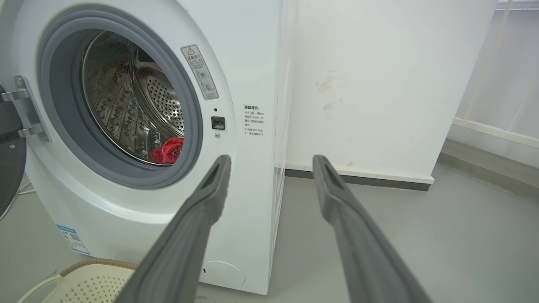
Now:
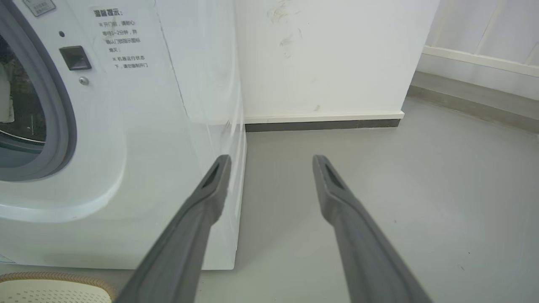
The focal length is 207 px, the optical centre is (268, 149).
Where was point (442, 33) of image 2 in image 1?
[474, 109]
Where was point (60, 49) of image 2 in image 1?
[211, 117]
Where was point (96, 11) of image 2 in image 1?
[245, 106]
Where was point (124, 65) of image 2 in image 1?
[249, 133]
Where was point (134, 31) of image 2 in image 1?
[262, 117]
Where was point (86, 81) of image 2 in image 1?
[218, 135]
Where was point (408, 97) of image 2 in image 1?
[440, 164]
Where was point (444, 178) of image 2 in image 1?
[471, 247]
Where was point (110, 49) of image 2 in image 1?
[245, 124]
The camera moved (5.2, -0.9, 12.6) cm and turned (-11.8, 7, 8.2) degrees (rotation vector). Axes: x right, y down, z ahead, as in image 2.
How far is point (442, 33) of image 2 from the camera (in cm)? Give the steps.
Match in image 1: (474, 109)
Lens distortion: too large to triangulate
Depth ≈ 108.9 cm
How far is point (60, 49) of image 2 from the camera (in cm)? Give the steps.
Match in image 1: (211, 117)
Lens distortion: too large to triangulate
Depth ≈ 18.6 cm
